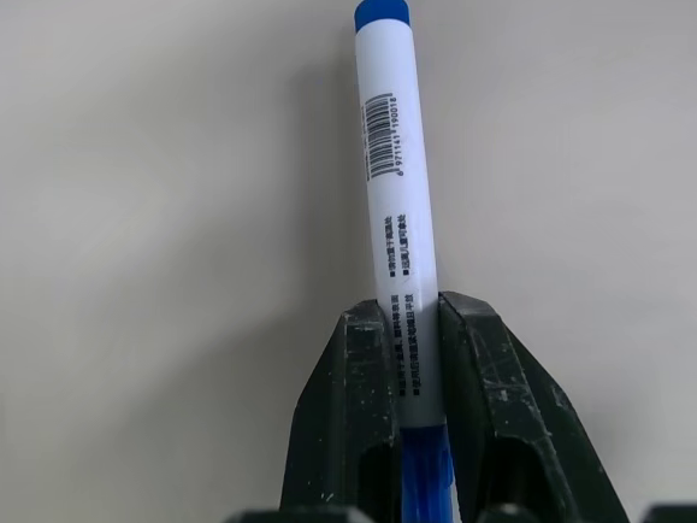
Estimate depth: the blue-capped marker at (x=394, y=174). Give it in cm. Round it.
10 cm
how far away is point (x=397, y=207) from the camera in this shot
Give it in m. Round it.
0.10 m
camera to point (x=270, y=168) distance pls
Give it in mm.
136 mm
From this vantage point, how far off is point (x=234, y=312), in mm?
129 mm
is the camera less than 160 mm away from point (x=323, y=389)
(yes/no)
yes
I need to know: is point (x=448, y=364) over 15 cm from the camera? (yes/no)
no
